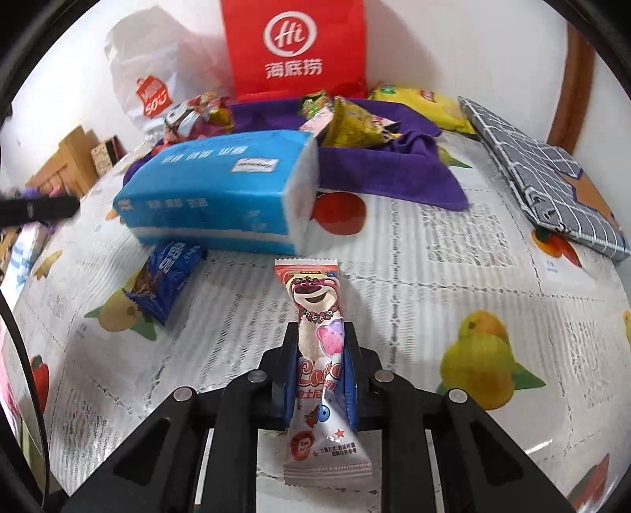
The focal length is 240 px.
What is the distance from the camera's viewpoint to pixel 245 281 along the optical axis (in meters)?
0.15

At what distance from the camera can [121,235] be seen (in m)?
0.20

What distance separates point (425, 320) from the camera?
0.420 feet

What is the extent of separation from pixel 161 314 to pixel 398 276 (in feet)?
0.50

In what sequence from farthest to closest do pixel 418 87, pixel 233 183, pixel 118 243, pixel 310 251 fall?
1. pixel 418 87
2. pixel 118 243
3. pixel 310 251
4. pixel 233 183

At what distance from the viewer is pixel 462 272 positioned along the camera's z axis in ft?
0.48

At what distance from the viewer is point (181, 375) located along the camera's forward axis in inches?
4.28

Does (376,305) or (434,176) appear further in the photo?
(434,176)

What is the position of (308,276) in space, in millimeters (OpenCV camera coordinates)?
(-6, 4, 125)

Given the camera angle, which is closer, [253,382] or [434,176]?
[253,382]

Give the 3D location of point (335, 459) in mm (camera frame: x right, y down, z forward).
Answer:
(5, 69, 68)

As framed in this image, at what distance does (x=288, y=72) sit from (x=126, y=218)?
32.6 centimetres

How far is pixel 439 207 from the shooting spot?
7.36 inches

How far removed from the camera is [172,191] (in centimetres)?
12.7

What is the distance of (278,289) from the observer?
14.6cm

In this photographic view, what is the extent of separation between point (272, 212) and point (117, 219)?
0.787ft

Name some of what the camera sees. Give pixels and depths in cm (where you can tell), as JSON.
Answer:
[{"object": "long pink bear snack packet", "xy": [317, 316], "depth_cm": 10.7}, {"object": "purple cloth", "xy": [379, 173], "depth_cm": 18.5}, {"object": "red paper bag", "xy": [293, 47]}, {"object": "dark blue snack packet", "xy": [165, 279], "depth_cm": 13.7}, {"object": "yellow chip bag", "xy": [421, 104], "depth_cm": 30.3}, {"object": "blue tissue pack", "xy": [221, 190], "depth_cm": 12.1}]

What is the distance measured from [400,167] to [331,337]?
14.7 centimetres
